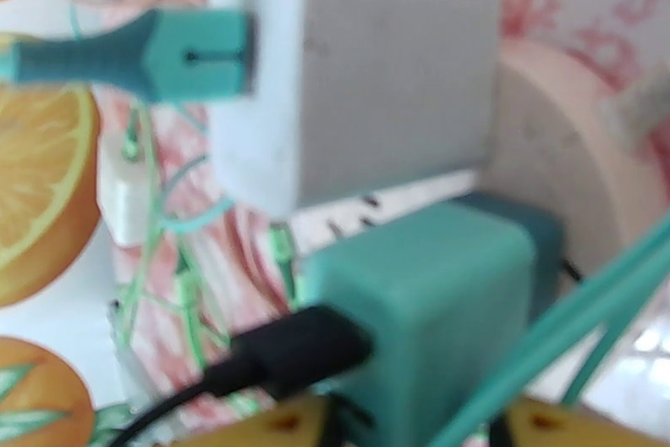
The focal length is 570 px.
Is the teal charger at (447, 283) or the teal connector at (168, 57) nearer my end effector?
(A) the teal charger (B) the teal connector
A
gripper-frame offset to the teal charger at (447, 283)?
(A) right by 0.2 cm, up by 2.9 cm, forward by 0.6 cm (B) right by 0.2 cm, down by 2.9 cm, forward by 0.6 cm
A
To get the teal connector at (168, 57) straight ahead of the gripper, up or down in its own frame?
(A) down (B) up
B
